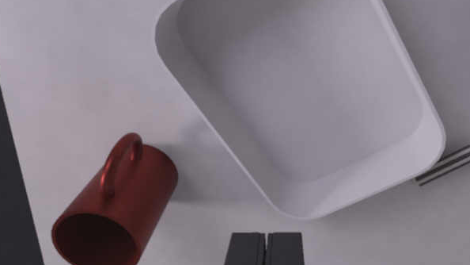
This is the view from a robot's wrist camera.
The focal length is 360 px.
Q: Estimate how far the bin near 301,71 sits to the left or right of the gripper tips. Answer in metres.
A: Right: 0.015 metres.
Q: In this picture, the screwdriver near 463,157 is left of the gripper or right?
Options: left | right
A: right
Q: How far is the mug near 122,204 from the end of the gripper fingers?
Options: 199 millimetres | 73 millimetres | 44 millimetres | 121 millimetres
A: 199 millimetres
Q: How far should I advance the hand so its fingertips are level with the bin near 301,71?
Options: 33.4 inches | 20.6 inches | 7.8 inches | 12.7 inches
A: 7.8 inches
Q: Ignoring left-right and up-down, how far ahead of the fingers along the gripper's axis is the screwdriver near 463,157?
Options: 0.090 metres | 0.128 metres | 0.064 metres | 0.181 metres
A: 0.181 metres
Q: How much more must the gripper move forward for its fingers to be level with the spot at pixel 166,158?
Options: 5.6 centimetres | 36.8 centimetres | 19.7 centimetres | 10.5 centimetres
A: 19.7 centimetres
